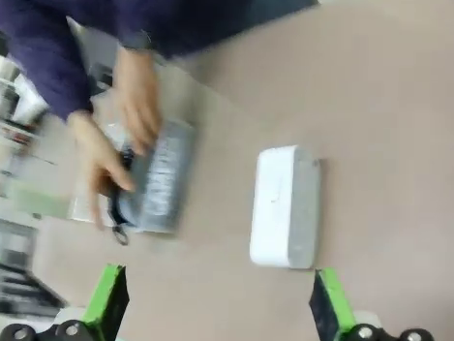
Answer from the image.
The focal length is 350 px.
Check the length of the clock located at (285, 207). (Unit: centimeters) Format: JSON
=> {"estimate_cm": 13.6}
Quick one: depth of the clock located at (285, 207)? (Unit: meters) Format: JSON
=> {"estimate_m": 0.365}
